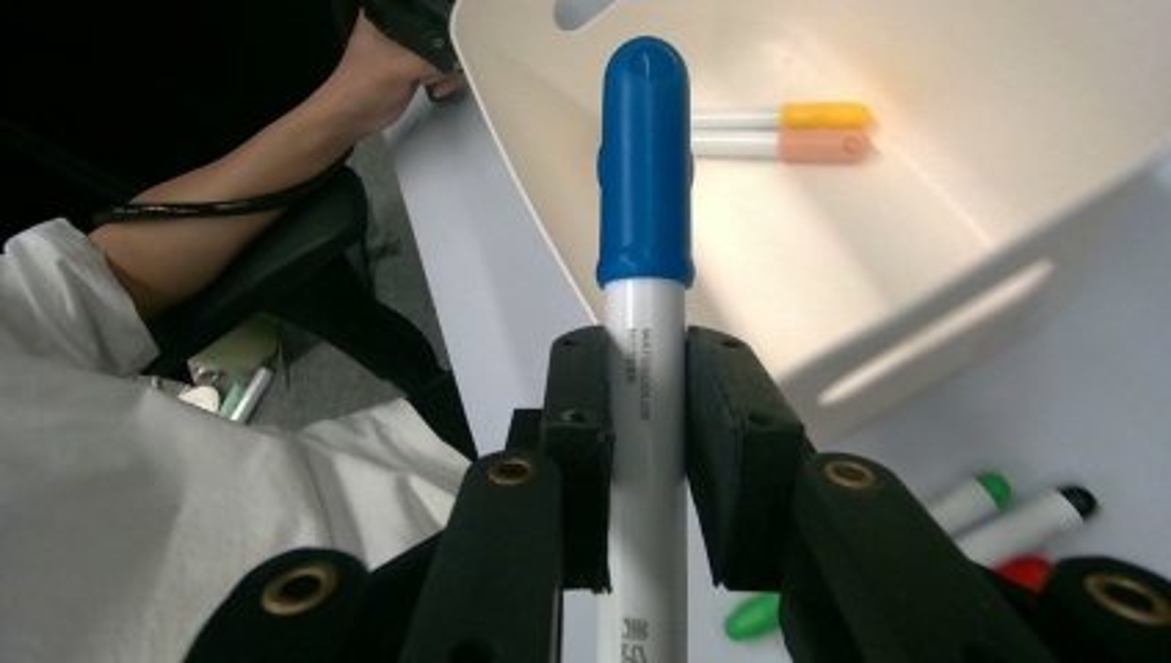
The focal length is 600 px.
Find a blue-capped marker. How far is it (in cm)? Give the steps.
Position in the image: (642, 261)
Endpoints: (608, 349), (683, 349)
Size in the image = 683 - 608 = 75 px
Physical size ≈ 1.2 cm
Distance from the camera = focal length * physical size / size in the image = 600 * 1.2 / 75 = 9.6 cm
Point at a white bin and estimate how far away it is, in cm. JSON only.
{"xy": [968, 208], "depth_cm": 29.2}
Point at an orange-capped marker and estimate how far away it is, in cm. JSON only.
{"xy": [788, 147], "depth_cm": 33.4}
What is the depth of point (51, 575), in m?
0.35
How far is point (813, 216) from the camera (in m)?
0.33
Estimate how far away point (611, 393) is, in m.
0.10
